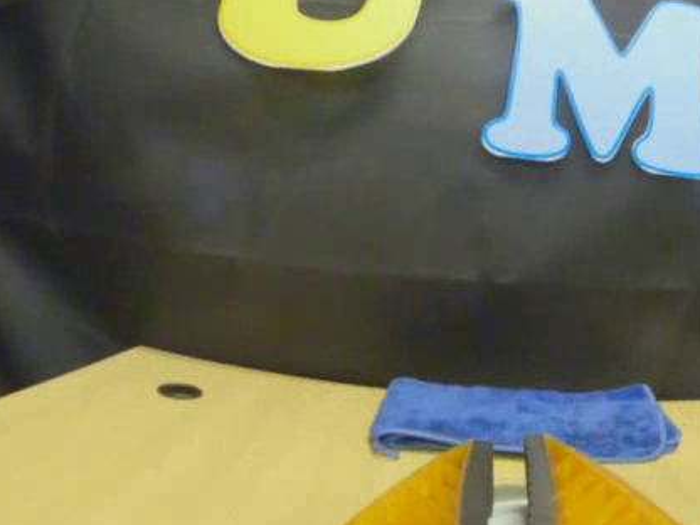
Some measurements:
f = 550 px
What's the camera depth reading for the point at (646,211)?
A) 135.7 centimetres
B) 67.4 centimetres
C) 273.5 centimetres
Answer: B
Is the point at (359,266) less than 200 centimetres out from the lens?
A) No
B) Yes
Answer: B
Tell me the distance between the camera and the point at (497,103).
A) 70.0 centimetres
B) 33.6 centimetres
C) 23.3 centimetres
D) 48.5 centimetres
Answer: A
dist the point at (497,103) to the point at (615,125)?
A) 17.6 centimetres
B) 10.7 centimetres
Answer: A
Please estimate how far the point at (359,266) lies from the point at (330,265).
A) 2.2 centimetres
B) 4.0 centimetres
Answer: B
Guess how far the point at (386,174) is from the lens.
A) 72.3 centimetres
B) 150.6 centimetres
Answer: A
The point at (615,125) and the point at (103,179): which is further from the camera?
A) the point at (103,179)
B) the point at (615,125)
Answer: A
